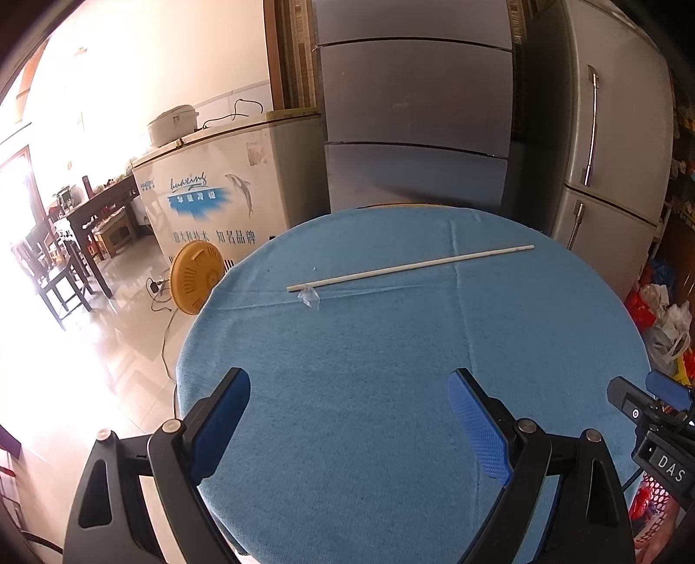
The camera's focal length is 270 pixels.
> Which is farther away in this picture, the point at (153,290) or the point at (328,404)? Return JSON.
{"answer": "point at (153,290)"}
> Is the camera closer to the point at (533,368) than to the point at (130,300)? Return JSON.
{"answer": true}
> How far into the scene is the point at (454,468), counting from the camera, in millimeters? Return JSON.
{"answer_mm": 217}
